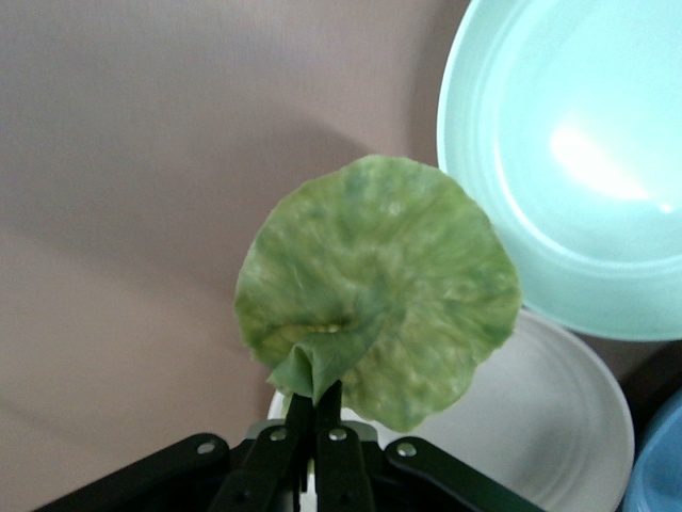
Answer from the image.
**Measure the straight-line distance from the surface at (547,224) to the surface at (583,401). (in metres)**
Approx. 0.100 metres.

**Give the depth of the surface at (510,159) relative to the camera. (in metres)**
Approx. 0.191 metres.

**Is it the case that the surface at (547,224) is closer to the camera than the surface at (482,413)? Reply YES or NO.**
YES.

